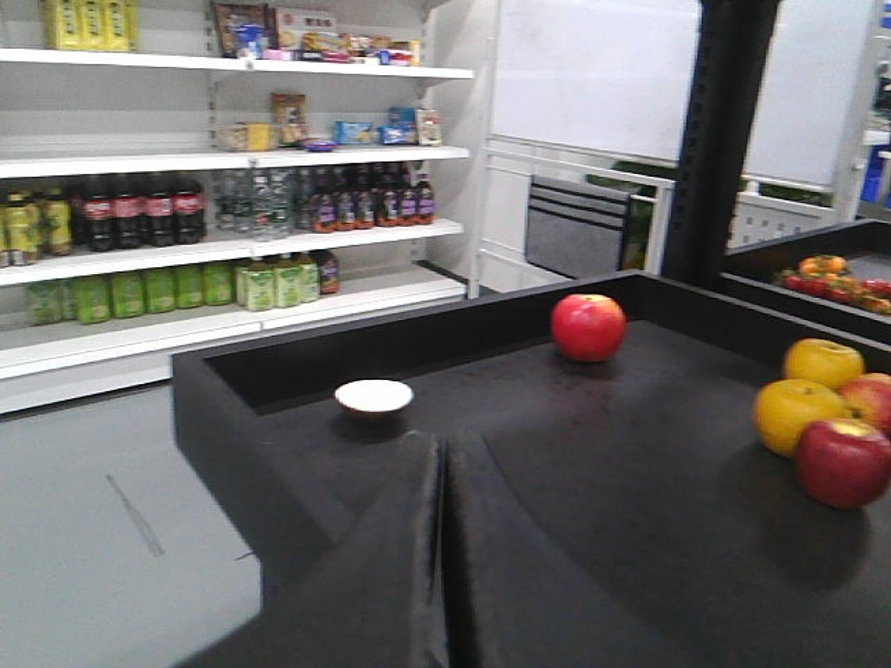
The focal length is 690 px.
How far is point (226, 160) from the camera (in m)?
2.296
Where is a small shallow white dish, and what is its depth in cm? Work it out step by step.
Position in the image: (372, 397)
Endpoints: (336, 398), (411, 398)
Apparent size = 411 - 336 = 75 px
Real size ≈ 7.9 cm
Depth = focal length · real size / apparent size = 690 · 7.9 / 75 = 72.7 cm
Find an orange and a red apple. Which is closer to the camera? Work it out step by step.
Orange: at (790, 404), depth ≈ 69.5 cm
Red apple: at (842, 455), depth ≈ 60.7 cm
Depths: 60.7 < 69.5
Closer to the camera: red apple
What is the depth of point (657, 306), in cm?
107.4
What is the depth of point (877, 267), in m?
1.456
